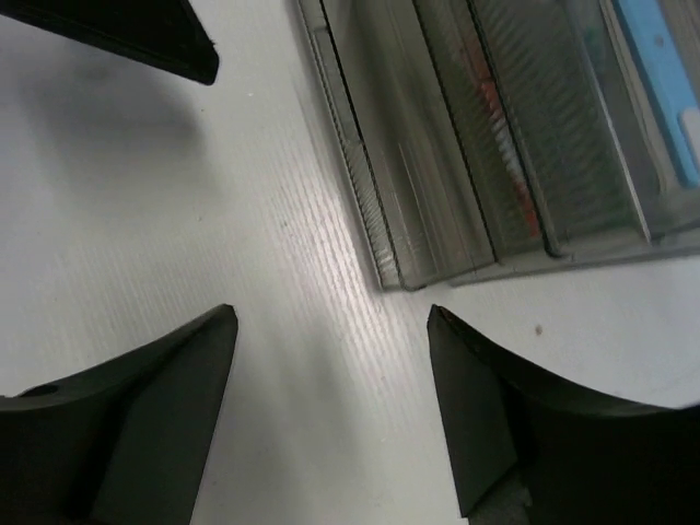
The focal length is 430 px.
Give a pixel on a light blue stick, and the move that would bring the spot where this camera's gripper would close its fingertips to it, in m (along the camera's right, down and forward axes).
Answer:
(660, 77), offset (0.141, -0.100, 0.035)

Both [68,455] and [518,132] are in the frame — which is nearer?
[68,455]

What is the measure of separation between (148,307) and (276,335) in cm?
8.0

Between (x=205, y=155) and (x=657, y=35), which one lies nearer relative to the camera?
(x=657, y=35)

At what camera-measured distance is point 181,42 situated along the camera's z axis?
16.2 centimetres

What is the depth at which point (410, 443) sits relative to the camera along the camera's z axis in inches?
10.81

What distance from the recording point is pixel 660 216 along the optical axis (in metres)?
0.136

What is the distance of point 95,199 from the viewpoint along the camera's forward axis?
263 mm

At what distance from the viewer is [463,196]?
0.794 feet

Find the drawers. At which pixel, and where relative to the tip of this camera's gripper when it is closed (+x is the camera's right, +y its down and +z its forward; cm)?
[459,142], offset (6.5, -8.5, 8.1)

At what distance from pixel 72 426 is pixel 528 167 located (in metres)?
0.178

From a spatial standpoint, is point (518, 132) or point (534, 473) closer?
point (534, 473)

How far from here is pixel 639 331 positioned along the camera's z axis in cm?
30.5

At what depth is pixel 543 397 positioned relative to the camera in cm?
7.3

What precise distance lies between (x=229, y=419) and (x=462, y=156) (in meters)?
0.205

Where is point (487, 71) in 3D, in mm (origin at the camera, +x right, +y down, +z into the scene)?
(60, -87, 187)

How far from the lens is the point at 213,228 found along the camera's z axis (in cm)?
27.1

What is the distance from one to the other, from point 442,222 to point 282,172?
109mm

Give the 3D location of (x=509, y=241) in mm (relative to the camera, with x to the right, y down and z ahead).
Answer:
(79, -14, 212)

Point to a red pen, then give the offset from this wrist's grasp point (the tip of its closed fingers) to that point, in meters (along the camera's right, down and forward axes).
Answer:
(498, 109), offset (0.072, -0.087, 0.039)
